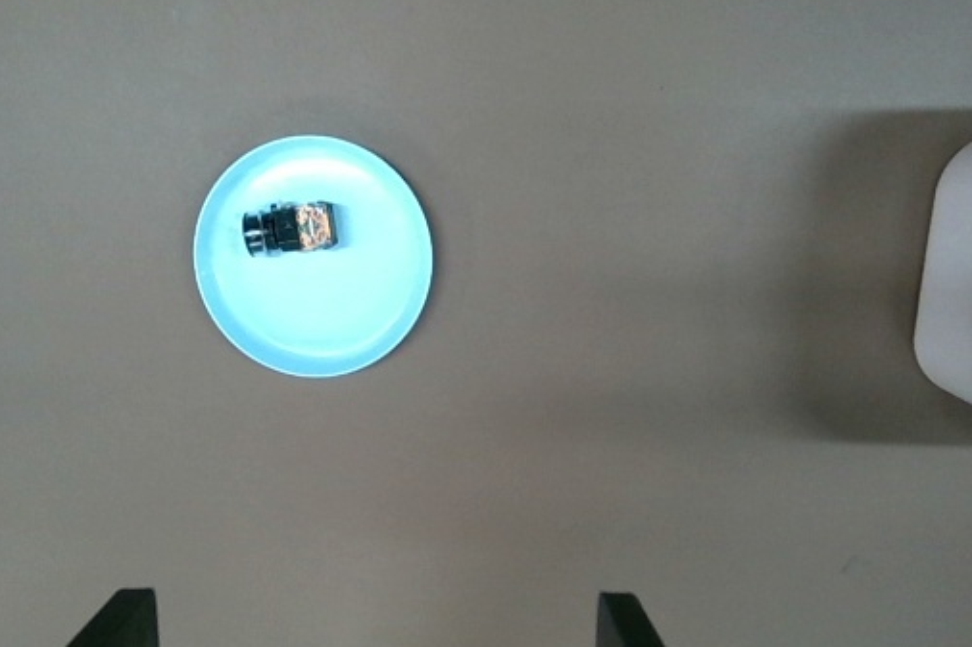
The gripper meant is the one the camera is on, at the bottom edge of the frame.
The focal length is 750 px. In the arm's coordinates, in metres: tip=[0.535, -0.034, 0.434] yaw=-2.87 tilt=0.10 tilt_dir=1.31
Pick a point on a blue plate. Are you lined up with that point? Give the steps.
Blue plate: at (317, 313)
Where the gripper would land: (439, 334)
Error right in the picture ≈ -0.097 m
Error up in the picture ≈ 0.019 m
Picture right, in the arm's axes = (cos(yaw), sin(yaw)) = (cos(-2.87), sin(-2.87)) = (-0.963, -0.268)
Picture up, in the arm's axes = (-sin(yaw), cos(yaw)) = (0.268, -0.963)
Move = error right · picture right + error up · picture up = -0.097 · (-0.963, -0.268) + 0.019 · (0.268, -0.963) = (0.099, 0.008) m
Goal = tip + move = (0.535, -0.034) + (0.099, 0.008) = (0.634, -0.026) m
Distance to move = √(0.099² + 0.008²) = 0.099 m
Lined up (within 0.02 m)? 0.099 ≥ 0.02, so no
